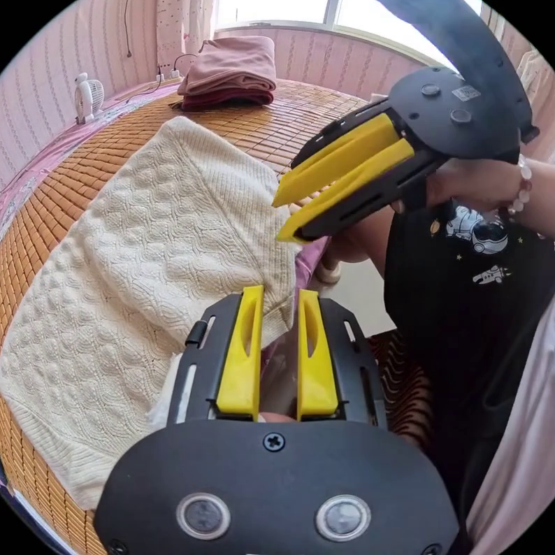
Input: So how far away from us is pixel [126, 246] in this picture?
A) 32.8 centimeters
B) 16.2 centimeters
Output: B
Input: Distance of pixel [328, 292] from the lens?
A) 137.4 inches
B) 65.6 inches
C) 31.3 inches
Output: C
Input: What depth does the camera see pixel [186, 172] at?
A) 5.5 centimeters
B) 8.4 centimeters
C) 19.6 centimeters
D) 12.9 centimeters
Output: C
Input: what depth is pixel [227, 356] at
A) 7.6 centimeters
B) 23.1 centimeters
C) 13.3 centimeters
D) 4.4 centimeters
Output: A
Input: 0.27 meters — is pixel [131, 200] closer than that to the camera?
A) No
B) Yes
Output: B
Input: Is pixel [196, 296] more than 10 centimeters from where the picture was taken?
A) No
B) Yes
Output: B
